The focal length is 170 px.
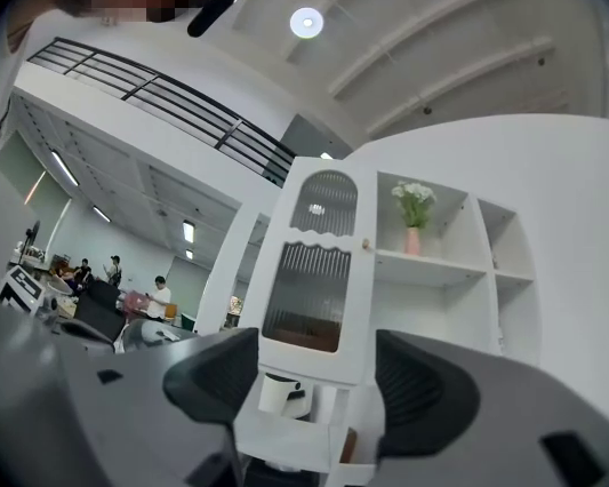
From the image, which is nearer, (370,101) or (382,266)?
(382,266)

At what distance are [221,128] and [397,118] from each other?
4.19 metres

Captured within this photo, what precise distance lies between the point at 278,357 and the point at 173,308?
6.39 metres

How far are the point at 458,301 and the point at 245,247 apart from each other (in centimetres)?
172.8

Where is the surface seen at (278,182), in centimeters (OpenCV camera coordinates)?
(-38.4, -87.7, 240.3)

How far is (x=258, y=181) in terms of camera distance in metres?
1.97

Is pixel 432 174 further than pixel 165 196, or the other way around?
pixel 165 196

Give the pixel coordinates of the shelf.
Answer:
(442,269)

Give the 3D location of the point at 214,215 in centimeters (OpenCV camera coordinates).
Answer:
(-149.7, -46.0, 269.7)

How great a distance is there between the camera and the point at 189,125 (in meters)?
1.73

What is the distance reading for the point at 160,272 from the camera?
193.30 inches

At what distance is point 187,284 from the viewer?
5.62m

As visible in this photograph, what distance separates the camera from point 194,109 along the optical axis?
1.78 m

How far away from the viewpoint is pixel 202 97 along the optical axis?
1811mm

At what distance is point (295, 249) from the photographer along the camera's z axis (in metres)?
0.45

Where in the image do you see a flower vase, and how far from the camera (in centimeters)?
[411, 225], 52.5 centimeters

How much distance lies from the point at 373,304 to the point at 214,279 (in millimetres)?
1433

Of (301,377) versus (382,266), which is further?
(382,266)

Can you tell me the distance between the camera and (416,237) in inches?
19.98
